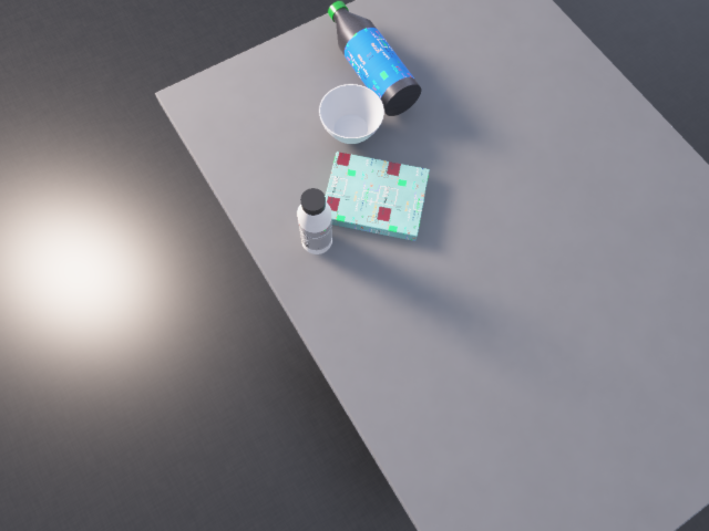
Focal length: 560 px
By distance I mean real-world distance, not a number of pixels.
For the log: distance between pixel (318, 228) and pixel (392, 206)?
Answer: 14 cm
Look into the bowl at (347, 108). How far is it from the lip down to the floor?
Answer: 4 cm
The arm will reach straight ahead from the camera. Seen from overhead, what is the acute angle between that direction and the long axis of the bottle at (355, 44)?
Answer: 34 degrees
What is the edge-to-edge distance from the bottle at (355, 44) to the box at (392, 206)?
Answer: 8 cm
